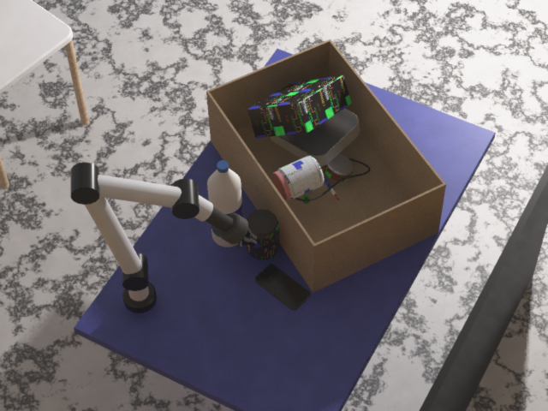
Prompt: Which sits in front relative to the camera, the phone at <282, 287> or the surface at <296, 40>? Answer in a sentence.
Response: The phone at <282, 287> and the surface at <296, 40> differ in depth, and the closer of them is the phone at <282, 287>.

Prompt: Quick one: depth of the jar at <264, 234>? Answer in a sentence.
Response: Relative to the camera, the jar at <264, 234> sits at a depth of 3.37 m.

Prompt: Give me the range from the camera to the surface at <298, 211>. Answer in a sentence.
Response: From the lens, the surface at <298, 211> is about 3.56 m away.

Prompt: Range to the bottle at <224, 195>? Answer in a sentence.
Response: Measured from the camera, the bottle at <224, 195> is 3.30 m away.

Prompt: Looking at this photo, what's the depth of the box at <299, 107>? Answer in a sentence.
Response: The box at <299, 107> has a depth from the camera of 3.42 m.

